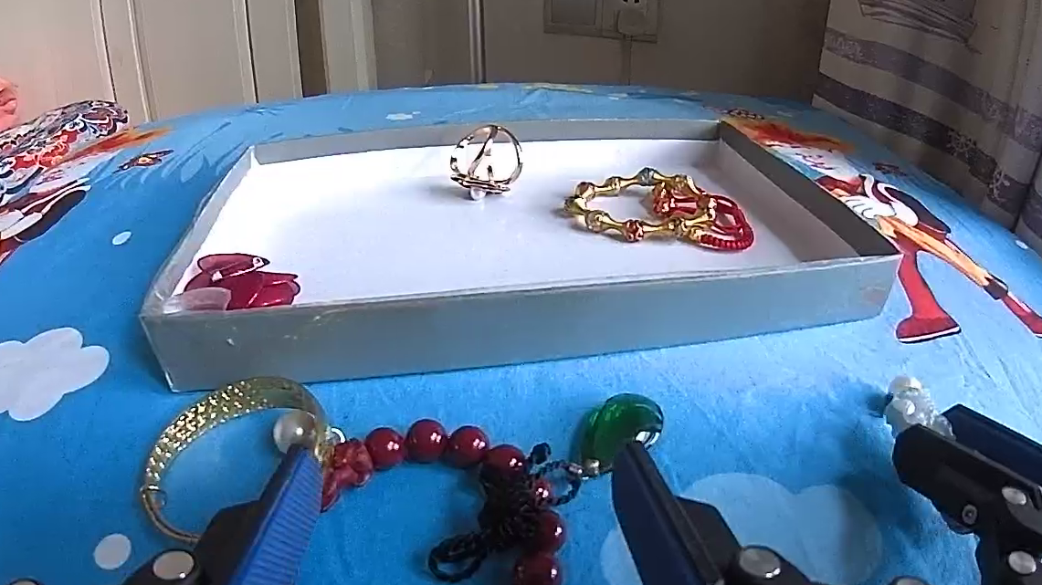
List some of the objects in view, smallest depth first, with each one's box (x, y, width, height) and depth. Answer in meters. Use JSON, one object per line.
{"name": "green gemstone pendant", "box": [578, 393, 86, 82], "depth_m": 0.161}
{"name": "gold bracelet", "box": [140, 377, 194, 167], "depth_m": 0.169}
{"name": "shallow white box", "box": [141, 120, 758, 271], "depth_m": 0.237}
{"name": "gold red bracelet", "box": [564, 167, 190, 85], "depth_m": 0.264}
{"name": "gold ring", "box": [449, 124, 74, 76], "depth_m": 0.282}

